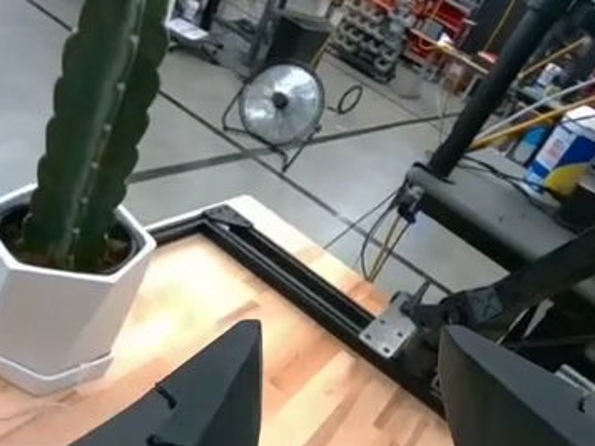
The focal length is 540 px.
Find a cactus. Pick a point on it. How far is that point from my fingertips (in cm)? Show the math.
Where the fingertips would meet: pixel (359, 346), depth ≈ 11.0 cm
Cactus: pixel (96, 131), depth ≈ 38.9 cm
Forward = object depth - fingertip depth = 38.9 - 11.0 = 27.9 cm
Right of the fingertips ≈ -16.4 cm
Down from the fingertips ≈ -10.6 cm
Total distance = √(forward² + right² + down²) = √(27.9² + (-16.4)² + (-10.6)²) = 34.1 cm
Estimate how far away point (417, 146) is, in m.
4.625
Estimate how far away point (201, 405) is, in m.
0.071
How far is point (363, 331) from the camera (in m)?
0.733
